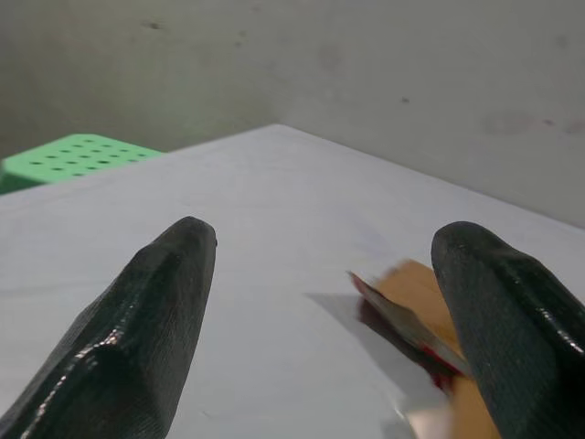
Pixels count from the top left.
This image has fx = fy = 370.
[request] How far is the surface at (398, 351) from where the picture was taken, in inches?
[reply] Roughly 9.2 inches
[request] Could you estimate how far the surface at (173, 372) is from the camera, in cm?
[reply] Roughly 7.1 centimeters
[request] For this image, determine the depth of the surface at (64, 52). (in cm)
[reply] Roughly 94.1 centimeters
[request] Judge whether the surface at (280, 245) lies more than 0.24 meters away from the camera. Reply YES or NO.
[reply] YES
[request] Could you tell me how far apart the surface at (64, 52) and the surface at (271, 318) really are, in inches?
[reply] Roughly 40.5 inches
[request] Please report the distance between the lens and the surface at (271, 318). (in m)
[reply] Roughly 0.231 meters
